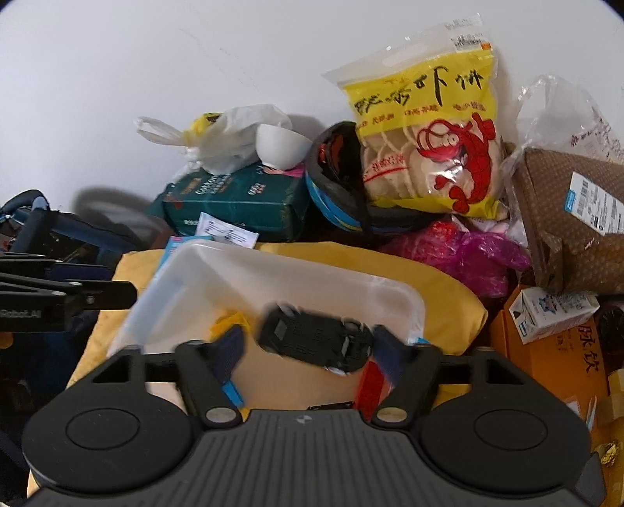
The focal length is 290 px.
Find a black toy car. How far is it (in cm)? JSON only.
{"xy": [339, 345], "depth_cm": 12.7}
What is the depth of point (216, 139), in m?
0.428
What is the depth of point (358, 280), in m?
0.256
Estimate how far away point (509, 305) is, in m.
0.301
